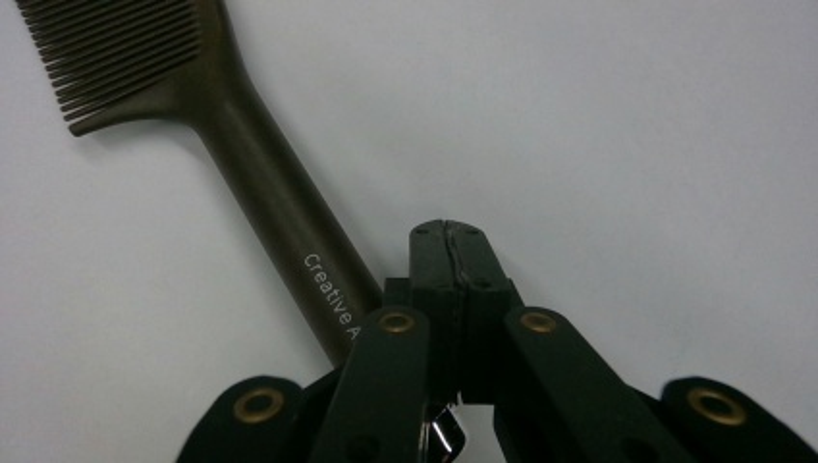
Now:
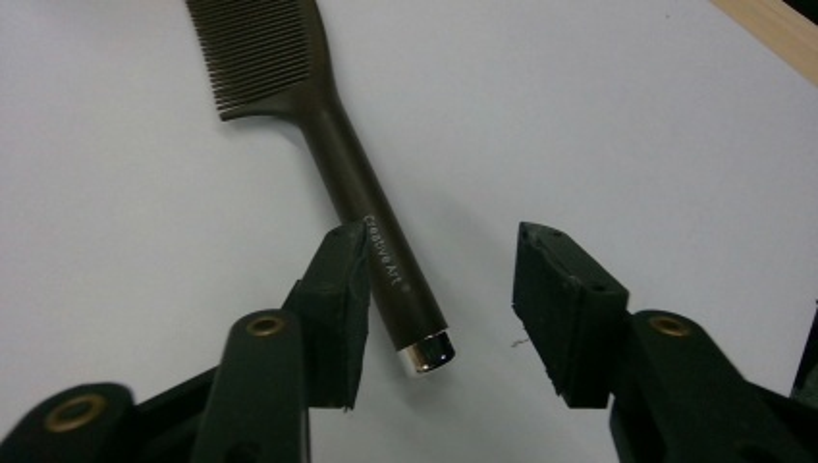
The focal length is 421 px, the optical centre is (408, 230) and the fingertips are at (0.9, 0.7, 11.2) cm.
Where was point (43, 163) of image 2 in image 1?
out of view
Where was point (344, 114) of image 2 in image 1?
[259, 103]
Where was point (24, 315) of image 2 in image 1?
out of view
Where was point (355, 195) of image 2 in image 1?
[291, 223]
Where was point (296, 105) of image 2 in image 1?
[184, 98]
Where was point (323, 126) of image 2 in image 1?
[229, 125]
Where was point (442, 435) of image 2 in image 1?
out of view
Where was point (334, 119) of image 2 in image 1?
[245, 113]
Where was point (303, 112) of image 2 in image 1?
[197, 108]
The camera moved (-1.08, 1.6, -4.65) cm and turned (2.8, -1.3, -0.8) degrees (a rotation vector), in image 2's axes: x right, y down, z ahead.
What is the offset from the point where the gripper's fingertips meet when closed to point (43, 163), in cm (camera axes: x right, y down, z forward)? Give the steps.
In image 1: out of view, so can't triangulate
Depth ~ 14.5 cm
Right of the camera ~ -12.7 cm
Down from the camera ~ -2.4 cm
Offset = (right, down, depth) - fingertips = (-12.7, -2.4, 14.5) - (0.9, 0.7, 11.2) = (-13.6, -3.1, 3.3) cm
Would closing now pinch that exact spot? no
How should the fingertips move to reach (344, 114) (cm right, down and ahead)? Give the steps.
In image 1: (259, 103)
Lens distortion: small
With the camera's turn undone = (259, 103) rotated by (-2.8, 1.3, 0.8) degrees = (273, 124)
Shift in x = 273 - 344 = -71 px
Pixels from centre = 273 - 408 = -135 px
Depth = (focal length * move right - pixels from centre * move ahead) / shift = (421 * (-1.08) - (-135) * (-4.65)) / (-71) = (-454.68 - 627.75) / (-71) = -1082.43 / (-71) = 15.2 cm
Right of the camera = (x - centre x) * depth / focal length = (344 - 408) * 15.2 / 421 = -2.3 cm
Down from the camera = (y - centre y) * depth / focal length = (114 - 230) * 15.2 / 421 = -4.2 cm
Offset = (right, down, depth) - fingertips = (-2.3, -4.2, 15.2) - (0.9, 0.7, 11.2) = (-3.2, -4.9, 4.0) cm
Would closing now pinch that exact spot? no
